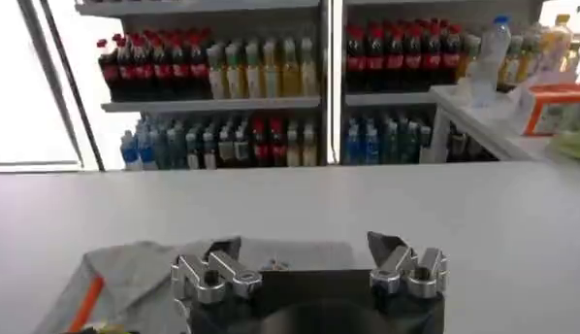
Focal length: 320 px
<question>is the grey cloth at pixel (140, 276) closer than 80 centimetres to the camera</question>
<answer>Yep</answer>
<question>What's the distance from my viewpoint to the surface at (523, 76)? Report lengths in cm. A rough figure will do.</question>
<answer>Roughly 118 centimetres from the viewpoint.</answer>
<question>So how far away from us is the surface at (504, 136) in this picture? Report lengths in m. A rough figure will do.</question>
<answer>0.67 metres from the camera.</answer>
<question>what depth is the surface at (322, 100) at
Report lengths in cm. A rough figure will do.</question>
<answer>Close to 119 centimetres.</answer>
